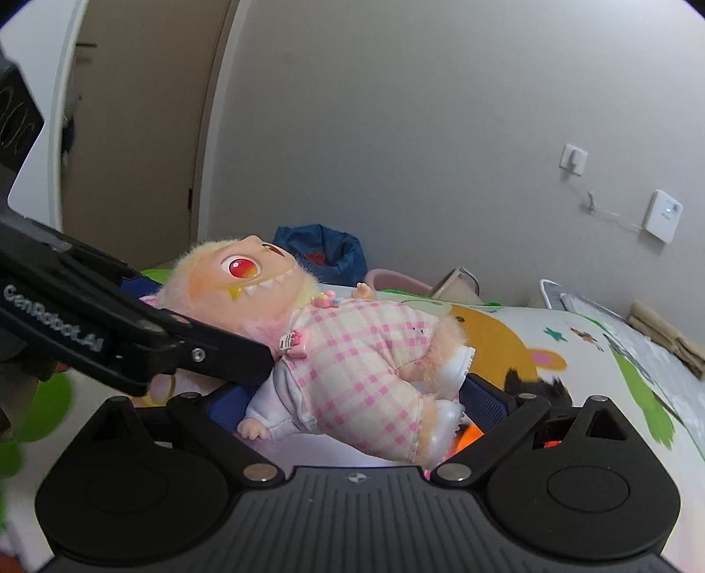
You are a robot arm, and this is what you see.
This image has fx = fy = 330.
Please identify which of the spot at 491,245 and the spot at 425,390 is nearest the camera.
Answer: the spot at 425,390
distance from camera to the spot at 613,206? Give it in millimetres. No need to be exact.
Answer: 827 millimetres
If you measured from the camera, how much farther would the spot at 156,223 be than the spot at 610,408? Give it in millimetres. No need to be exact.
Answer: 1194 millimetres
quick q: the spot at 407,122 under 600 millimetres from the cam? Write 1 for yes and 0 for no.
Answer: 0
What's the spatial distance between the spot at 407,122 and the spot at 613,206? Give it in millimetres. No need to be exact.
Answer: 775 millimetres
what is distance of the spot at 427,182 to the camera
Give it in millimetres. No need to be exact.
Answer: 1078 millimetres
